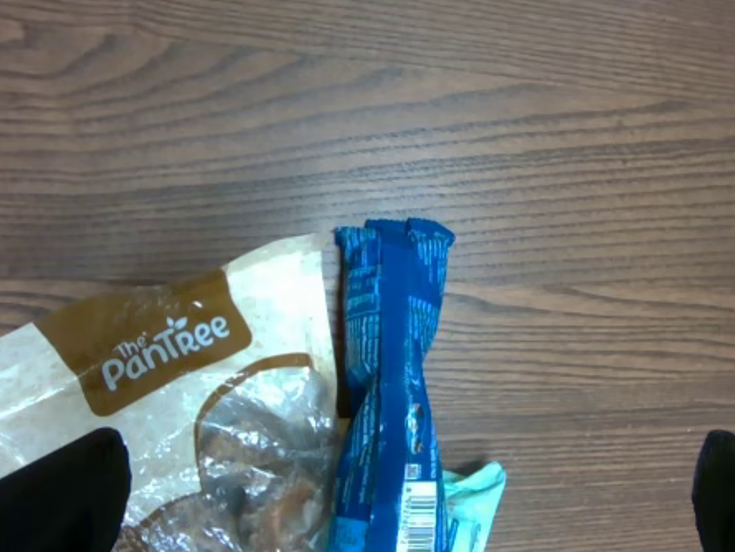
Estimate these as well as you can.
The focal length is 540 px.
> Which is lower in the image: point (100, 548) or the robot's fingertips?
Point (100, 548) is lower in the image.
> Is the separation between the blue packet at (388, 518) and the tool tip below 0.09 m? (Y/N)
N
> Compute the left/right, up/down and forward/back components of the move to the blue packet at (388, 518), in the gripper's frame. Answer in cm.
Shift 0.5 cm left, 10.8 cm down and 7.6 cm forward.
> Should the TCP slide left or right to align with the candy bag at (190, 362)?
My answer: left.
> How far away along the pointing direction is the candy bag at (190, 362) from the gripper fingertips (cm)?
Something like 11.5 cm.
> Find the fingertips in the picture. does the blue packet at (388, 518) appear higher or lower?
In the picture, the blue packet at (388, 518) appears lower than the fingertips.
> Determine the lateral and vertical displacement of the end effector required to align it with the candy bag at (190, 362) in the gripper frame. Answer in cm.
To center the candy bag at (190, 362) on the tool axis, the gripper moves 8.9 cm left and 6.2 cm down.
